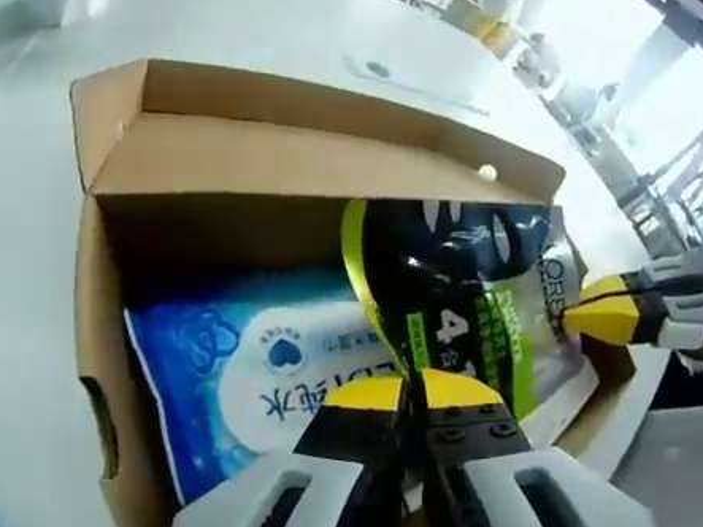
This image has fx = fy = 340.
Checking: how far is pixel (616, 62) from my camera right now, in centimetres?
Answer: About 303.2 cm.
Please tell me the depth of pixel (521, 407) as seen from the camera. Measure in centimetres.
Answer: 14.7 cm, roughly.
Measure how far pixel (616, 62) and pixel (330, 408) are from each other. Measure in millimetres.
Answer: Roughly 5559 mm.
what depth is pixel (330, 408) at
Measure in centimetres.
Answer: Its depth is about 9.0 cm.
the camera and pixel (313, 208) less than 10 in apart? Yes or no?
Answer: yes
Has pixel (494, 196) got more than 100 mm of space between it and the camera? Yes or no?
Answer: yes
